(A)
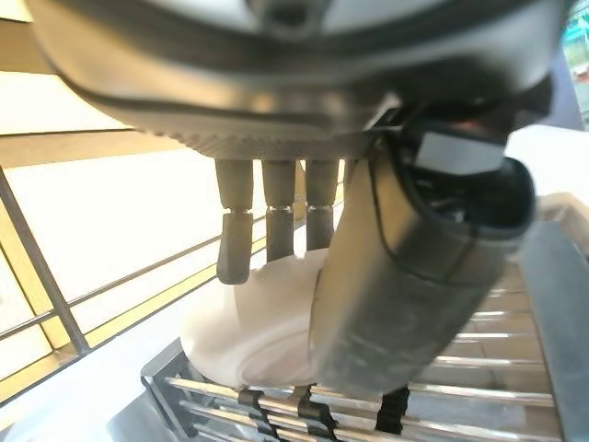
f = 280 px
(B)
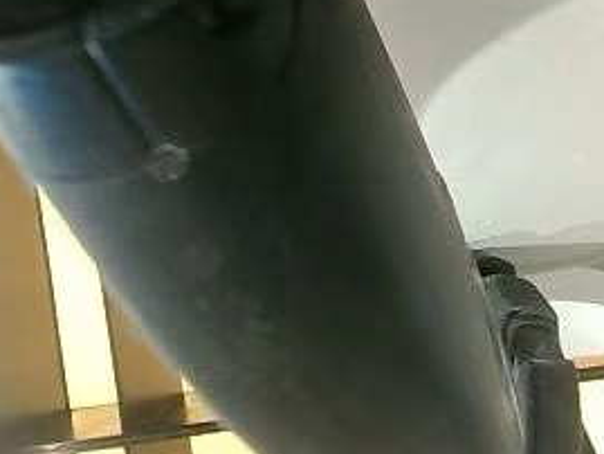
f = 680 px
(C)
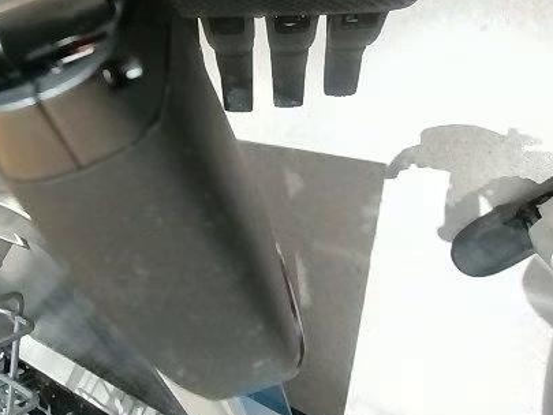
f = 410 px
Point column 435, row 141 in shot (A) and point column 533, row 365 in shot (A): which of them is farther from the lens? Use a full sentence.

Of point column 435, row 141 in shot (A) and point column 533, row 365 in shot (A), the more distant from the viewpoint is point column 533, row 365 in shot (A).

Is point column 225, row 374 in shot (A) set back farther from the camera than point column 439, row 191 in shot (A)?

Yes

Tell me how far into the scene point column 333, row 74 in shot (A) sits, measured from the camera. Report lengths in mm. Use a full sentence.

The image puts point column 333, row 74 in shot (A) at a depth of 49 mm.

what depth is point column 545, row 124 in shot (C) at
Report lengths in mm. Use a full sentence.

The image puts point column 545, row 124 in shot (C) at a depth of 533 mm.

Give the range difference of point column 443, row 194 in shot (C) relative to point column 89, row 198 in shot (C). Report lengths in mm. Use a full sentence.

Relative to point column 89, row 198 in shot (C), point column 443, row 194 in shot (C) is further back by 530 mm.

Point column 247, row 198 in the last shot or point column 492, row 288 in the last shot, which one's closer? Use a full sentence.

Comparing how far point column 492, row 288 in the last shot and point column 247, row 198 in the last shot are from the camera, the nearer is point column 247, row 198 in the last shot.

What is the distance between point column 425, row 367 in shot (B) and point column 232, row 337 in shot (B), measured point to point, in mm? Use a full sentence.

Point column 425, row 367 in shot (B) and point column 232, row 337 in shot (B) sit about 23 mm from each other.

